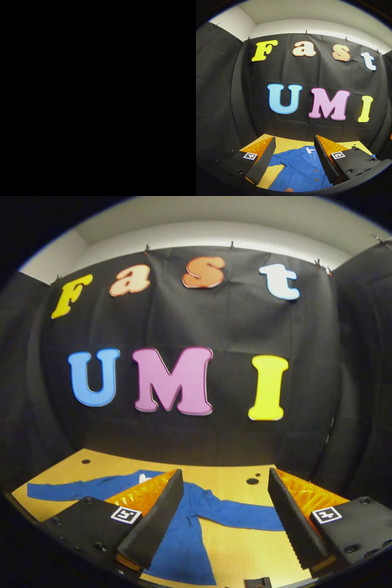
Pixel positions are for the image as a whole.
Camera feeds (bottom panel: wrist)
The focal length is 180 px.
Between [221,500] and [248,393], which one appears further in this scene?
[248,393]

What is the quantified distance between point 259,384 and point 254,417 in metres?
0.168

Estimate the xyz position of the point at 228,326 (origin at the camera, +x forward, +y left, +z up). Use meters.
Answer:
(0.694, -0.132, 0.321)

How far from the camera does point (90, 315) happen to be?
760mm

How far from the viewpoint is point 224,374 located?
72.1 centimetres

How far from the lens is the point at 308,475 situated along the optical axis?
748 millimetres

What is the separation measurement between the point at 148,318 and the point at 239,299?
42.9 centimetres

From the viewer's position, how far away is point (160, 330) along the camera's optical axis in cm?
73.4

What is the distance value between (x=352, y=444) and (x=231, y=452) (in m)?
0.601

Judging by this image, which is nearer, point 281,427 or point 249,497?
point 249,497

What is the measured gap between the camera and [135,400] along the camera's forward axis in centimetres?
80.1

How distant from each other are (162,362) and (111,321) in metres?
0.393

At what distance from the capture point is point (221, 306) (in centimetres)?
68.8

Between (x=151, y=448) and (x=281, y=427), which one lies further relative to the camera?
(x=151, y=448)

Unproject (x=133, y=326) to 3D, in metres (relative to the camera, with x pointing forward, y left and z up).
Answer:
(0.748, 0.312, 0.351)

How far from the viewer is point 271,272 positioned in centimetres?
63.6

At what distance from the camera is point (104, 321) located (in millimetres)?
759
